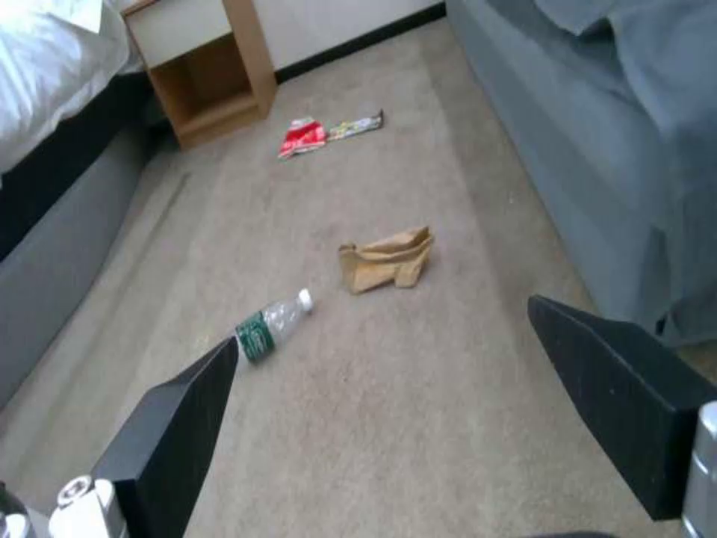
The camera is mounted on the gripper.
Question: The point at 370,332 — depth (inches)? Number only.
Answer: 25.6

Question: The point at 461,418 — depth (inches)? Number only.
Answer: 19.9

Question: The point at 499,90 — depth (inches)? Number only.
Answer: 32.2

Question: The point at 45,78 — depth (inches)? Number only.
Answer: 39.6

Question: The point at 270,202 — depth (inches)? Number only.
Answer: 41.6

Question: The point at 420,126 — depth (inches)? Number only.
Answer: 41.7

